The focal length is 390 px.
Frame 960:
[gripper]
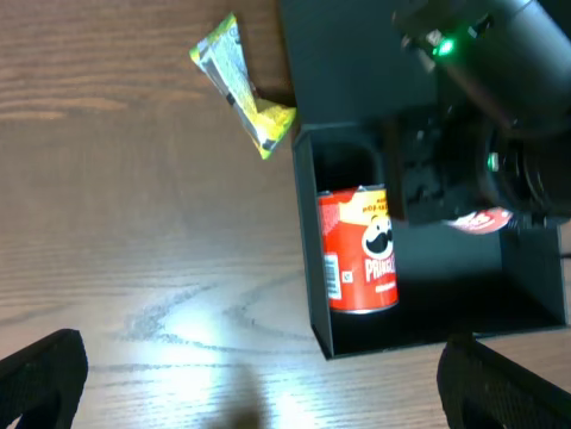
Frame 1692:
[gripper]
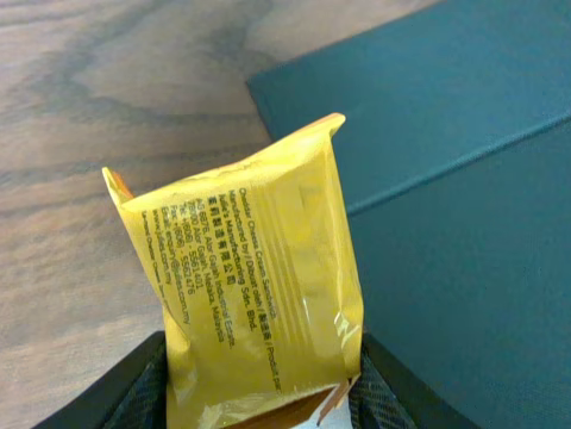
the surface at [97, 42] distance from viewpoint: 0.178 metres
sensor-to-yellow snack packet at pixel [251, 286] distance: 0.079 metres
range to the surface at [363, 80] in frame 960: 0.309 metres
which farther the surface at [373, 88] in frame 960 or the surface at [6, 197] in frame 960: the surface at [6, 197] in frame 960
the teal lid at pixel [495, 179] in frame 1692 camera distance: 0.187 metres
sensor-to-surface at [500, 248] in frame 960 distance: 0.397 metres
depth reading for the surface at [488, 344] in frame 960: 0.406 metres
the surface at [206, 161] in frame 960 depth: 0.371 metres
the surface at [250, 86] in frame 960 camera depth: 0.340 metres
